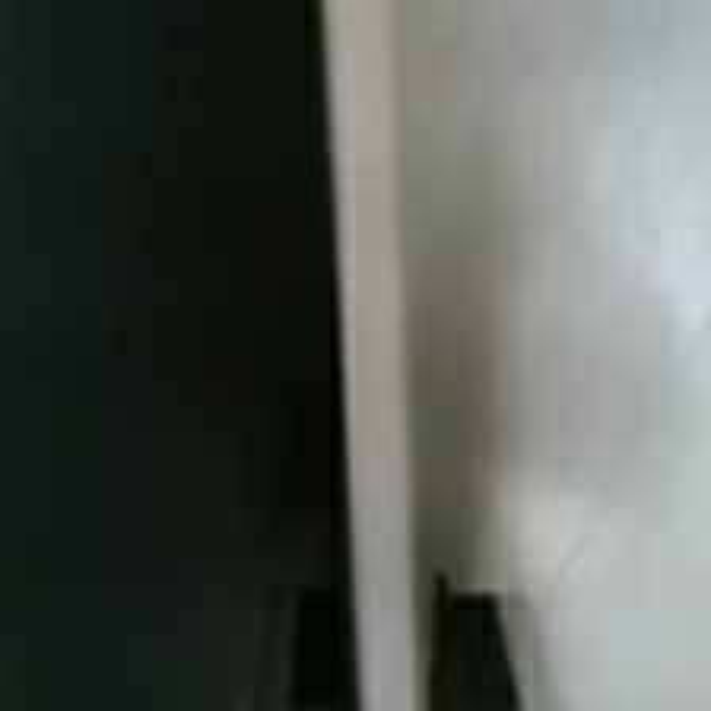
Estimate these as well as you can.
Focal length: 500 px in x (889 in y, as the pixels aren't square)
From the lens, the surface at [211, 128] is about 10.1 cm away.
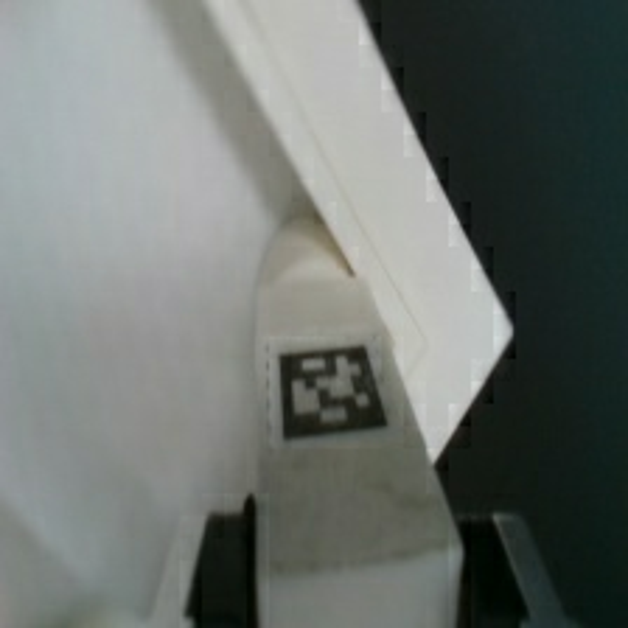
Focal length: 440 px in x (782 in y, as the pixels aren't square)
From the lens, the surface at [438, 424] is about 14.6 cm away.
